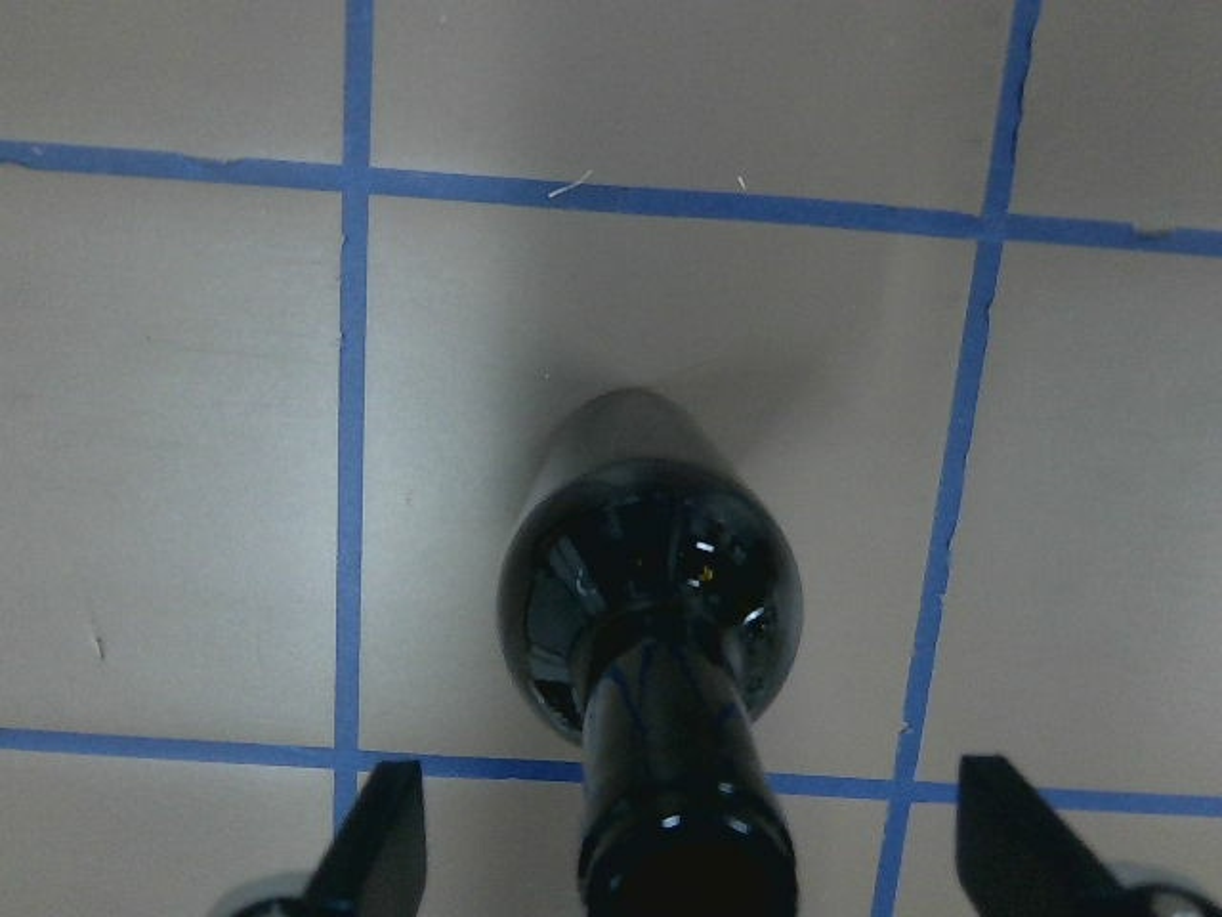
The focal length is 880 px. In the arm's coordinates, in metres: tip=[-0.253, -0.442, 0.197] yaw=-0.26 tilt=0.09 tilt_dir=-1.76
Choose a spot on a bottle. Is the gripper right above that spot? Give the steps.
Bottle: pixel (652, 593)
Spot straight below the gripper: (644, 507)
Gap right in the picture ≈ -0.005 m
Gap up in the picture ≈ 0.027 m, ignoring height (the point only appears below the landing spot because of the viewpoint)
Picture right, in the arm's axes = (cos(yaw), sin(yaw)) = (cos(-0.26), sin(-0.26)) = (0.966, -0.257)
Picture up, in the arm's axes = (-sin(yaw), cos(yaw)) = (0.257, 0.966)
Move = gap right * picture right + gap up * picture up = -0.005 * (0.966, -0.257) + 0.027 * (0.257, 0.966) = (0.002, 0.027) m
Goal = tip + move = (-0.253, -0.442) + (0.002, 0.027) = (-0.251, -0.415) m
Length of the move = sqrt(0.002^2 + 0.027^2) = 0.027 m
Lined up (within 0.02 m)? 0.027 >= 0.02, so no
